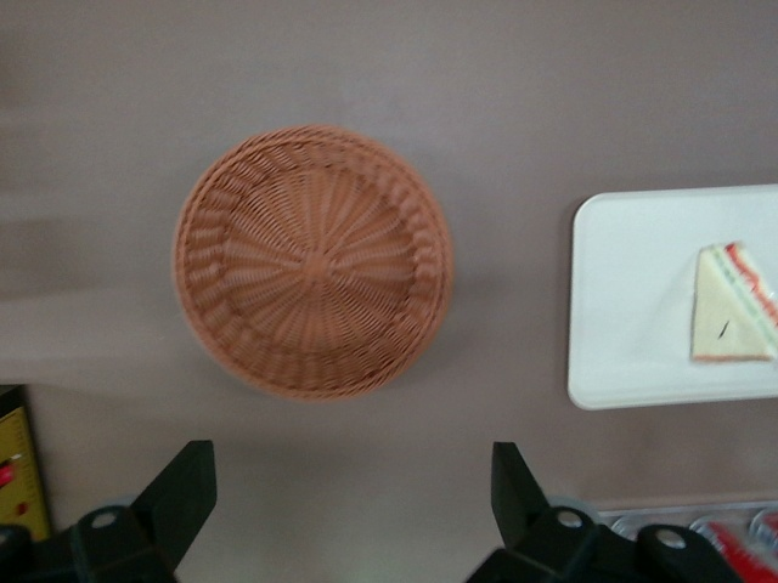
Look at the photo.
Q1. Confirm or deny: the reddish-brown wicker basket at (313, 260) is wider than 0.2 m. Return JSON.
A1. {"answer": true}

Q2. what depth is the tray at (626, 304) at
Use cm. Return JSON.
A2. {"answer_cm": 57.4}

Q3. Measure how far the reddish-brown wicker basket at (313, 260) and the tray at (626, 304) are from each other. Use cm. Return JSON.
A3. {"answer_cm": 38.1}

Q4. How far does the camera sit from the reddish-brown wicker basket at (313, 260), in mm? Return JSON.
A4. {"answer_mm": 536}

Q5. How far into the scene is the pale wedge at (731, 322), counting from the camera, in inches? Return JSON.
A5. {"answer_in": 23.0}

